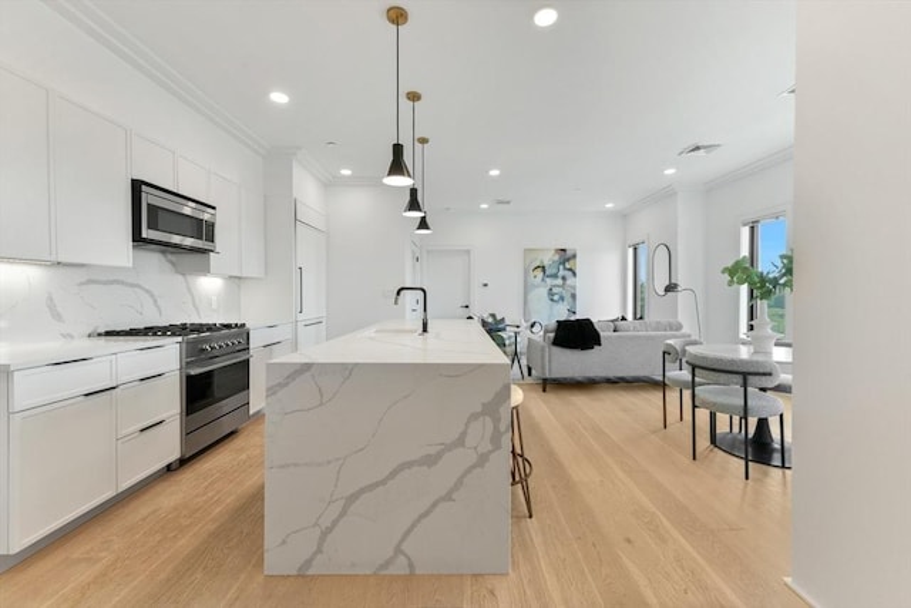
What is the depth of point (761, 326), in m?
2.787
